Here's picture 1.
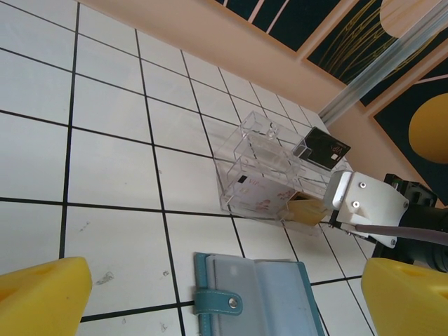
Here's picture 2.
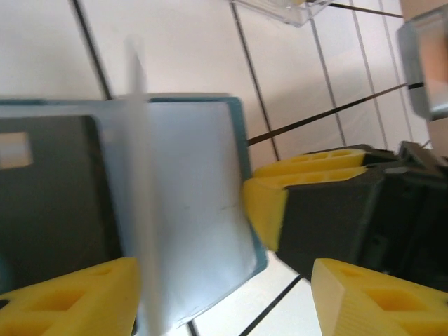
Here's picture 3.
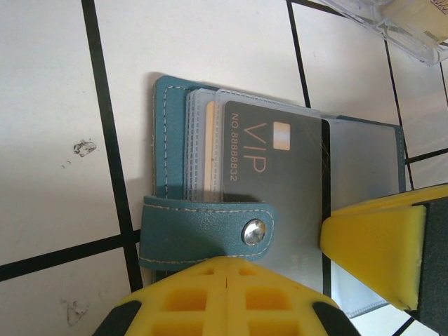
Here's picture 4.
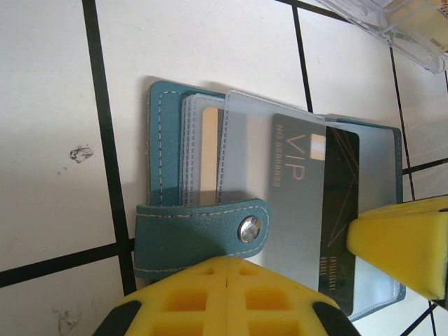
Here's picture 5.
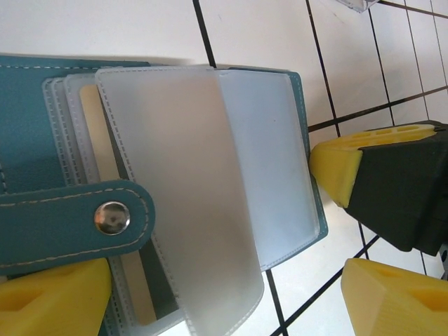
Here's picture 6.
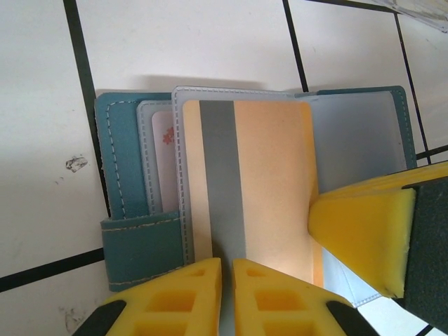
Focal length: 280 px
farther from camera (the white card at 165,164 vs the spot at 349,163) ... The spot at 349,163.
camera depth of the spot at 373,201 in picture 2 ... 105 millimeters.
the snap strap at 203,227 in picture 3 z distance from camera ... 86 millimeters.
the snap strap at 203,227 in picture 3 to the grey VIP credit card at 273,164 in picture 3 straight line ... 40 millimeters.
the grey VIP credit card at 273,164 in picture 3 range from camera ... 109 millimeters.
